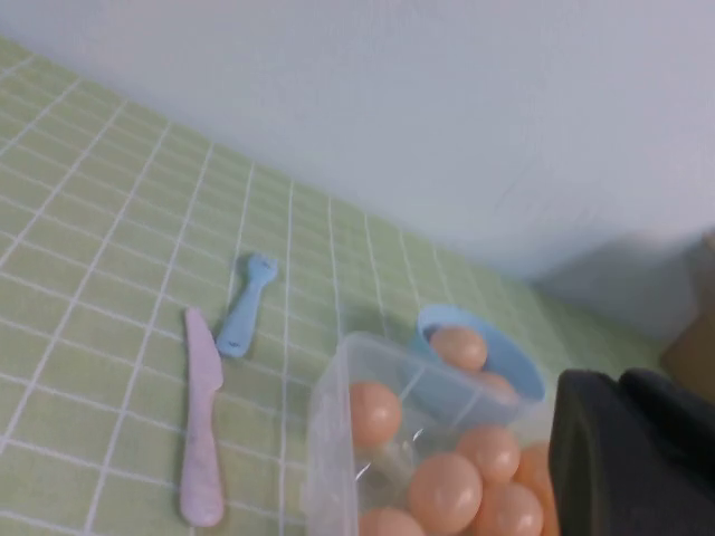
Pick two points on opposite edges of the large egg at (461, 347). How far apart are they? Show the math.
Actual span ≈ 4.7 cm
Edges: (433, 333), (485, 359)
Span in the image = √((485 − 433)² + (359 − 333)²) = 58 px
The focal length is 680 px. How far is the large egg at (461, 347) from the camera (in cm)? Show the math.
Distance from the camera = focal length × actual span ÷ span in the image = 680 × 4.7 ÷ 58 = 55.1 cm
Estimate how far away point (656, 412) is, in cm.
9.5
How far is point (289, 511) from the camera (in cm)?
37.4
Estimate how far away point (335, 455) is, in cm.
34.8
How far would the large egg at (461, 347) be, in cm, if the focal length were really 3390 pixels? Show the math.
Distance from the camera = focal length × actual span ÷ span in the image = 3390 × 4.7 ÷ 58 = 274.7 cm
